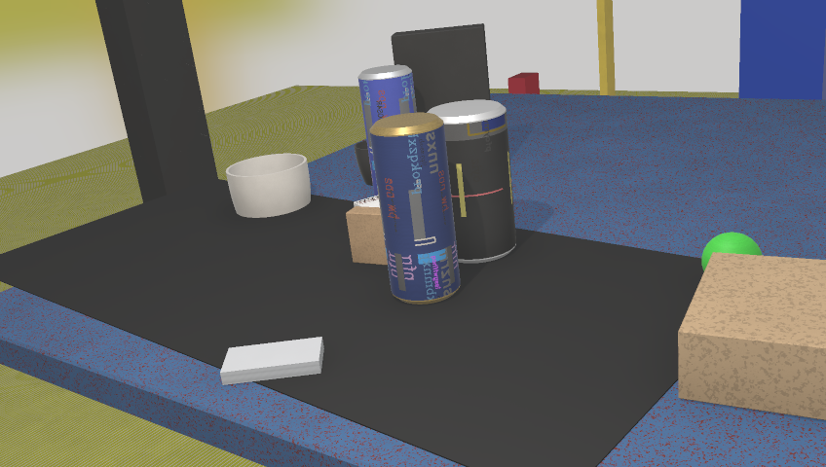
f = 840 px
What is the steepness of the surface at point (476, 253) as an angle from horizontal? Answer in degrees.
90°
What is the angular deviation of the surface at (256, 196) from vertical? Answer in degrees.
2°
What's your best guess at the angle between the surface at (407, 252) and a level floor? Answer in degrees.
90°
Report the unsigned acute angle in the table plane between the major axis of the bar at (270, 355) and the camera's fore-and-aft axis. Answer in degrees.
90°
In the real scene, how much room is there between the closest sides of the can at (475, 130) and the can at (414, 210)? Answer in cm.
2.7 centimeters
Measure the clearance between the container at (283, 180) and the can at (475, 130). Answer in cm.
20.5 centimeters
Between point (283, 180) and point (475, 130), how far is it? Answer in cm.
27.7 centimeters
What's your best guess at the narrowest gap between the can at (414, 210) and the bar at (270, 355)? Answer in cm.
7.8 centimeters
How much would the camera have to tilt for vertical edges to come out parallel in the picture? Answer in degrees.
20°
